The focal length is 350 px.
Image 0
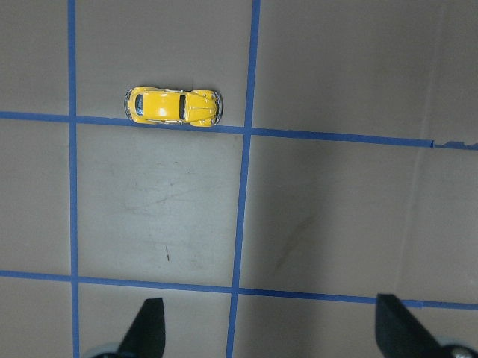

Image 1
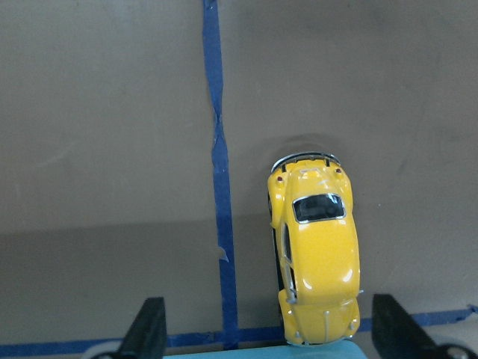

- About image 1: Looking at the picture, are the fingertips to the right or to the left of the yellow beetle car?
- left
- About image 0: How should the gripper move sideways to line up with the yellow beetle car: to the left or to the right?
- left
